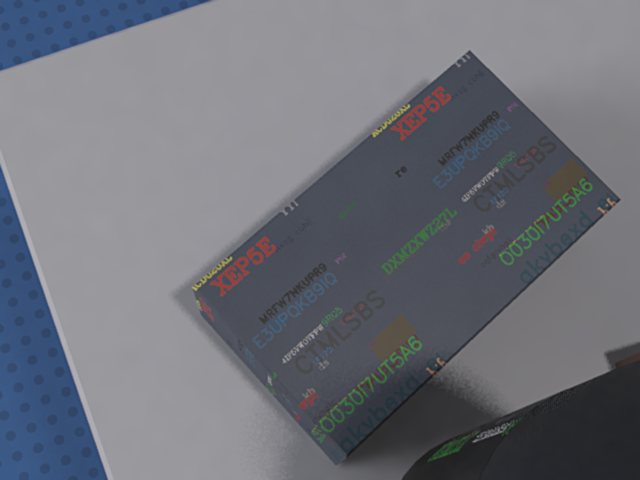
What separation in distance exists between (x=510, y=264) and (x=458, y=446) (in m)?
0.076

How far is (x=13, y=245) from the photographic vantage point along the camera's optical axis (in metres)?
1.094

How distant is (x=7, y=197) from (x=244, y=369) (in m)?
0.809

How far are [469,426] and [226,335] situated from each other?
0.094 meters

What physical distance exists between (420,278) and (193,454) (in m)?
0.103

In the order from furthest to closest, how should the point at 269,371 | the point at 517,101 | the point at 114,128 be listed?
1. the point at 114,128
2. the point at 517,101
3. the point at 269,371

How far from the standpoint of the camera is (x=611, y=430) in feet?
0.546

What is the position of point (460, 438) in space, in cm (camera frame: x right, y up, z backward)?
(4.1, -5.8, -29.8)

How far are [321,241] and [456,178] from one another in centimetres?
5.0

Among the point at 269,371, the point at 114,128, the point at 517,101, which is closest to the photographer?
the point at 269,371

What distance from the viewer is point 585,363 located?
0.373 metres

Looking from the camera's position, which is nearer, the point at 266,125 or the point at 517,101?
the point at 517,101

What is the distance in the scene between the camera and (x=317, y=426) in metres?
0.315

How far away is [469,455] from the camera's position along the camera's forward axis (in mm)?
243

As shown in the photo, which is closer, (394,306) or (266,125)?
(394,306)

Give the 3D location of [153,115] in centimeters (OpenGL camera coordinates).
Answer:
(-6.4, 4.8, -39.0)

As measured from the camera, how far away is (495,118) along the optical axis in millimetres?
344

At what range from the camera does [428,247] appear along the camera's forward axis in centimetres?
33.1

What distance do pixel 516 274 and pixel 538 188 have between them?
3.1 centimetres

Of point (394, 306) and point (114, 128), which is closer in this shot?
point (394, 306)

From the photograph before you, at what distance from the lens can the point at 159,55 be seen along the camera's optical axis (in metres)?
0.397

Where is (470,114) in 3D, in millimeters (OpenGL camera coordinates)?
(51, 42, -344)

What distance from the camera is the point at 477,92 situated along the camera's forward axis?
346 mm
